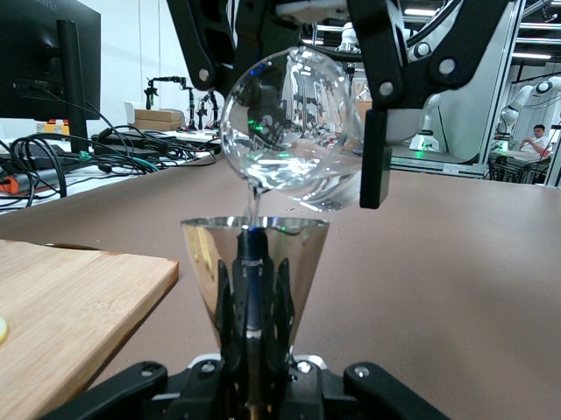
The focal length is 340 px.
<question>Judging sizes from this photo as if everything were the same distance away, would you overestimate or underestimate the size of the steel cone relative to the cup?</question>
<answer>overestimate</answer>
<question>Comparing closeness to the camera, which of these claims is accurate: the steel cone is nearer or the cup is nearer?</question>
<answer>the steel cone is nearer</answer>
